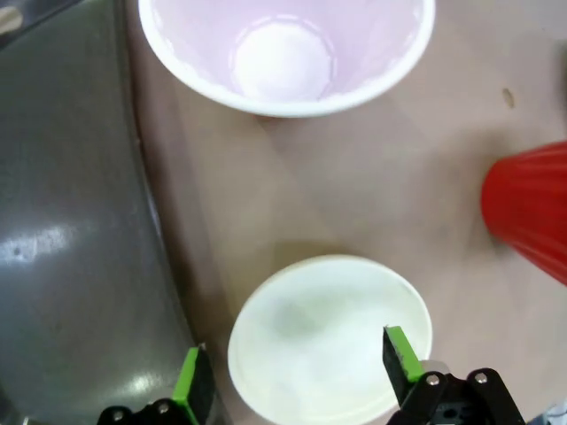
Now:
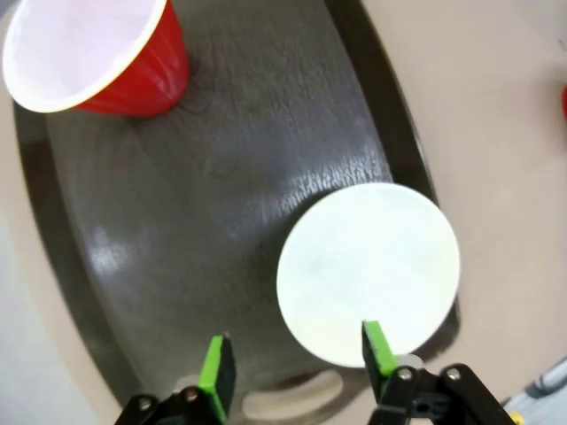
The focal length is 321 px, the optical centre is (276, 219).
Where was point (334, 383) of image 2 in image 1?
out of view
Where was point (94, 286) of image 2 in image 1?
out of view
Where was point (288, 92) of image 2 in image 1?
[59, 180]
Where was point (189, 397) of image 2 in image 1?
on the gripper
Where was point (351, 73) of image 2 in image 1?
[130, 154]
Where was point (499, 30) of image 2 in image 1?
[423, 65]
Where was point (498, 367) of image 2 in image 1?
out of view
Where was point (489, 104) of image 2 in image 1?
[364, 187]
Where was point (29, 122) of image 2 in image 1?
out of view
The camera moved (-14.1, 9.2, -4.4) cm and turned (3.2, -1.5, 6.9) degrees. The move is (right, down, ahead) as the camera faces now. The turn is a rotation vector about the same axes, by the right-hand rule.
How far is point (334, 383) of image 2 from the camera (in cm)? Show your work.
Same point in image 1: out of view, so can't triangulate
Depth ≈ 24.4 cm
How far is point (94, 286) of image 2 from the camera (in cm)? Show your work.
Same point in image 1: out of view, so can't triangulate
Depth ≈ 21.7 cm
